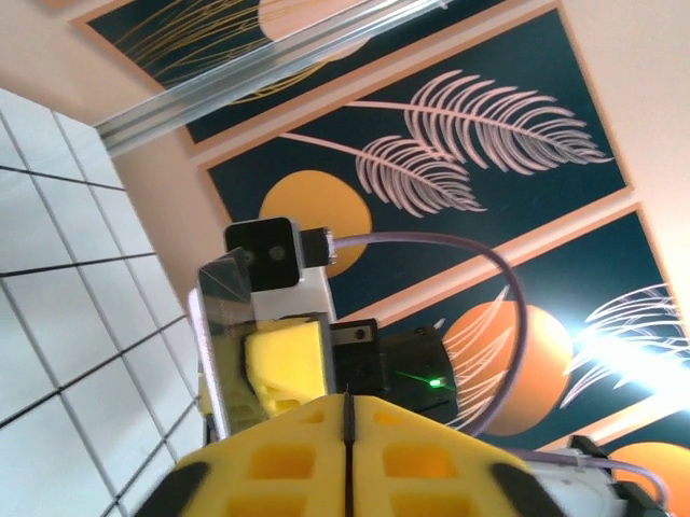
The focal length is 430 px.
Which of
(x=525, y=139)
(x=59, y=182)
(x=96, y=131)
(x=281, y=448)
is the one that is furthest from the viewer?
(x=525, y=139)

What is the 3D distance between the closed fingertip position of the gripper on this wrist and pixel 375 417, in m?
0.02

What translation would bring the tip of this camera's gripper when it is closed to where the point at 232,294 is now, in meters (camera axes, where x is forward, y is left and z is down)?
(0.057, 0.040, -0.022)

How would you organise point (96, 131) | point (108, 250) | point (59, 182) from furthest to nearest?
1. point (96, 131)
2. point (108, 250)
3. point (59, 182)

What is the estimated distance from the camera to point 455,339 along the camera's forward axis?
2.327 ft

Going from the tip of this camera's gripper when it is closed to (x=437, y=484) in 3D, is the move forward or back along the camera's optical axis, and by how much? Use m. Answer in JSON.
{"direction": "back", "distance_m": 0.036}

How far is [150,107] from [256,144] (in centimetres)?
16.4

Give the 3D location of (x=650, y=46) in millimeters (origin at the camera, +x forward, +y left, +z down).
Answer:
(678, -493, -344)

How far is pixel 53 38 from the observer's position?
41.8 centimetres

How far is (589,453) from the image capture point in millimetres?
372

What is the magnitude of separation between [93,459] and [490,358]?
583 millimetres

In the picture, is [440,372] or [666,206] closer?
[440,372]

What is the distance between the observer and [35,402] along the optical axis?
0.31 m

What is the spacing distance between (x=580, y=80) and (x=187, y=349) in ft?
2.39

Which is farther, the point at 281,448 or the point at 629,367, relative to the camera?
the point at 629,367

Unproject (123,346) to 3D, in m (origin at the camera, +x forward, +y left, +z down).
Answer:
(0.444, 0.230, 0.090)

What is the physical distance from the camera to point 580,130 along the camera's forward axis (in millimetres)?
683

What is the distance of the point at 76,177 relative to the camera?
0.50m

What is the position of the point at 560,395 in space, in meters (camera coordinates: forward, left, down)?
(0.721, -0.370, 0.230)

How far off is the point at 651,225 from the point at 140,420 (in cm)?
79.1

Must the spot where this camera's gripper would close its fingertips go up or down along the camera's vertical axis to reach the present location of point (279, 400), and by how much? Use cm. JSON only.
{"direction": "down", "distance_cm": 1.9}

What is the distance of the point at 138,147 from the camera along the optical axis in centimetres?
67.2

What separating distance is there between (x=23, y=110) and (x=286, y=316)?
1.404 ft

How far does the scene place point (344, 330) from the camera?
0.24 metres

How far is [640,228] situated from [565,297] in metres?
0.17

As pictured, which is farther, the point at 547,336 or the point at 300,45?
the point at 547,336

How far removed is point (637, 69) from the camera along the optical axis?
2.230 feet
